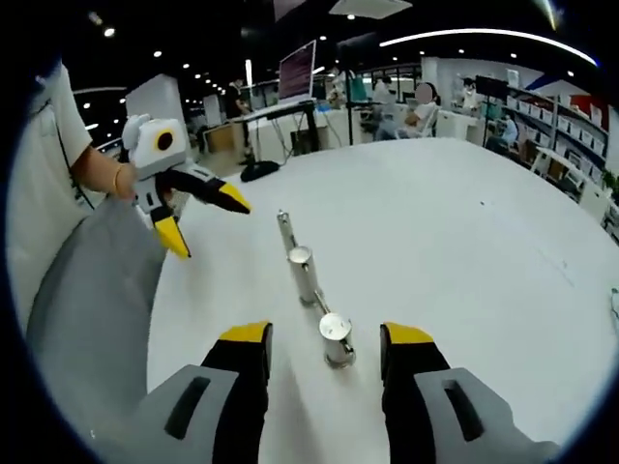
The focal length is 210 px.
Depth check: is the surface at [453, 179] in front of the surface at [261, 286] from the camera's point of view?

no

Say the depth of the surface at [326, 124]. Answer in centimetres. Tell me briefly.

186.7 cm from the camera.

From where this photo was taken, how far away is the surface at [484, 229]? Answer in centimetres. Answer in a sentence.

I'd say 25.2 cm.

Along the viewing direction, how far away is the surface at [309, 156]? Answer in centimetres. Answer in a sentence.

It's 60.6 cm away.

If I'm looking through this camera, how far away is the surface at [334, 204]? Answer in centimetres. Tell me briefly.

Depth: 35.1 cm.

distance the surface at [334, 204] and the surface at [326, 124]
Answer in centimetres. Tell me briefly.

Roughly 185.9 cm.

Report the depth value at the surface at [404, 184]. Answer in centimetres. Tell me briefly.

Roughly 39.1 cm.

